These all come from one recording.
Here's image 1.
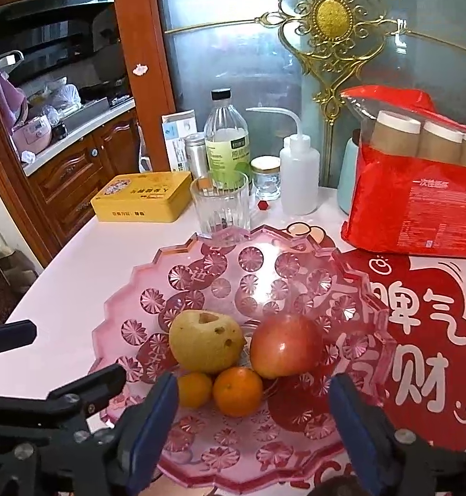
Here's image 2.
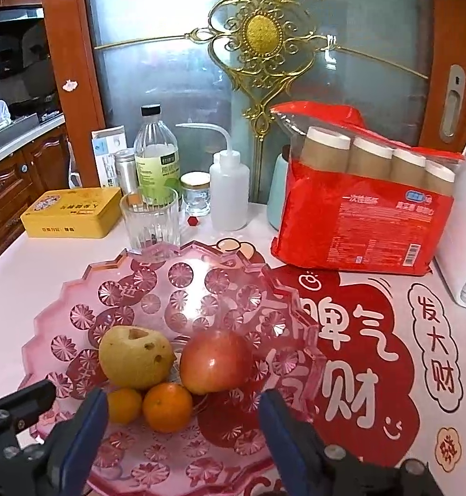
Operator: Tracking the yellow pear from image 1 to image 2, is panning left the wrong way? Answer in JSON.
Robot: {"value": "no"}
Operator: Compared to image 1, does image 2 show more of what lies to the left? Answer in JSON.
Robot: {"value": "no"}
